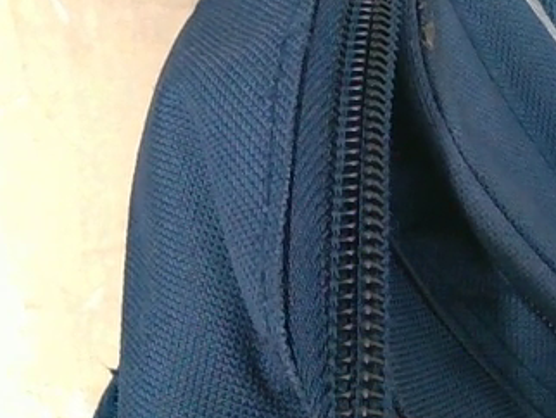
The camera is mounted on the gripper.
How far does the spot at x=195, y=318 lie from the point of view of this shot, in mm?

100 mm.

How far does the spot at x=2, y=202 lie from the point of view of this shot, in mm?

274 mm.

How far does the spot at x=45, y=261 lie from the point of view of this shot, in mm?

275 mm.

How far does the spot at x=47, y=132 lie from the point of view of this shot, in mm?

277 mm.

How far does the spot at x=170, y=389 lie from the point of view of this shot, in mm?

101 mm.

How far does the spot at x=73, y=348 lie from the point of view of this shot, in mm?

275 mm.

